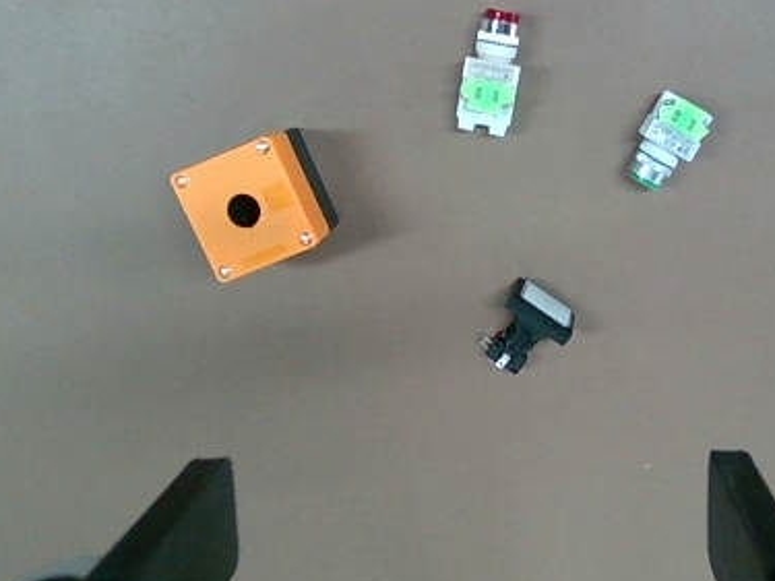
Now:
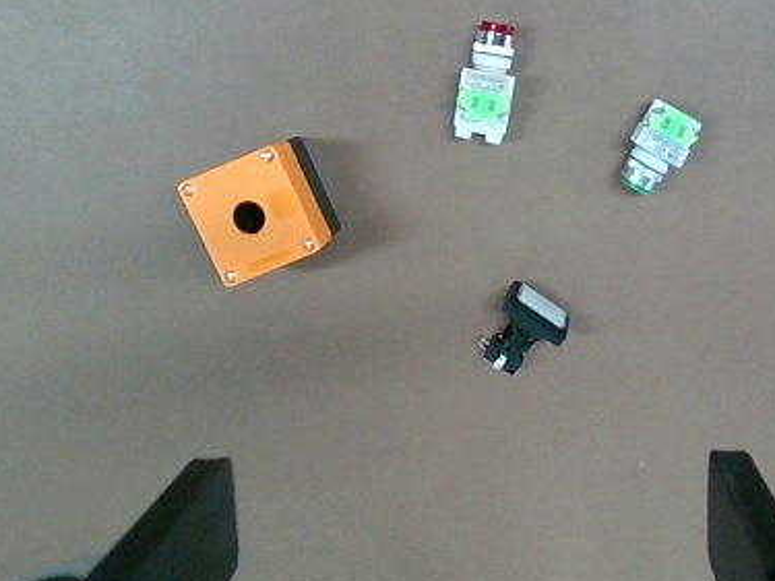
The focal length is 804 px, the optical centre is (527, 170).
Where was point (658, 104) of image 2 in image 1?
[668, 96]
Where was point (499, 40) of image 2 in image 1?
[503, 28]
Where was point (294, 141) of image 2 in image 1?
[291, 132]
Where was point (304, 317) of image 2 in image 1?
[301, 313]
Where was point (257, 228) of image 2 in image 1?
[252, 222]
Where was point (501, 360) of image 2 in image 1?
[504, 359]
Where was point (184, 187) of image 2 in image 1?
[177, 178]
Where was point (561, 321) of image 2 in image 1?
[565, 319]
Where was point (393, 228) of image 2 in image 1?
[393, 222]
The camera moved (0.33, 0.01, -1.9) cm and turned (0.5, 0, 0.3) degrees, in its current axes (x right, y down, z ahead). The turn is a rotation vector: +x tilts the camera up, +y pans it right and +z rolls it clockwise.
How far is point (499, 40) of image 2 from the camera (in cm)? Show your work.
In image 1: (503, 28)
Lens distortion: small
With the camera's turn undone = (503, 28) rotated by (-0.5, 0, -0.3) degrees = (502, 35)
Parallax in y = 35 − 40 = -5 px, too small to triangulate
Depth ≈ 55.0 cm
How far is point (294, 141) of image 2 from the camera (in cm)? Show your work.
In image 1: (291, 132)
Lens distortion: small
With the camera's turn undone = (291, 132) rotated by (-0.5, 0, -0.3) degrees = (291, 140)
Parallax in x = 291 − 294 = -3 px, too small to triangulate
Depth ≈ 57.2 cm
